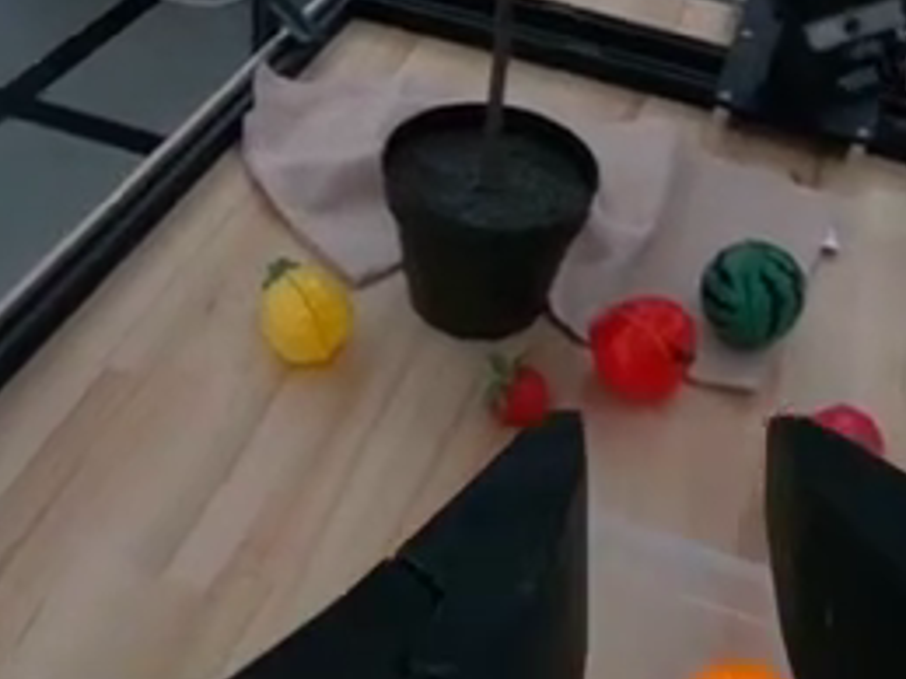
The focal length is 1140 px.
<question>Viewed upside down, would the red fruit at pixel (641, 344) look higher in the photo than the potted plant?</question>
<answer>yes</answer>
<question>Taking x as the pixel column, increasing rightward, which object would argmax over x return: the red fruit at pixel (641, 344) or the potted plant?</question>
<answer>the red fruit</answer>
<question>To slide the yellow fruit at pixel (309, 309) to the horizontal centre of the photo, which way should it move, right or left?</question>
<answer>right</answer>
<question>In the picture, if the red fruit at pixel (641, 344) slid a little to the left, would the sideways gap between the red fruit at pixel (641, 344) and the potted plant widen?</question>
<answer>no</answer>
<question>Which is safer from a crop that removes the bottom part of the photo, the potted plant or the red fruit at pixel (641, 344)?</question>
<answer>the potted plant</answer>
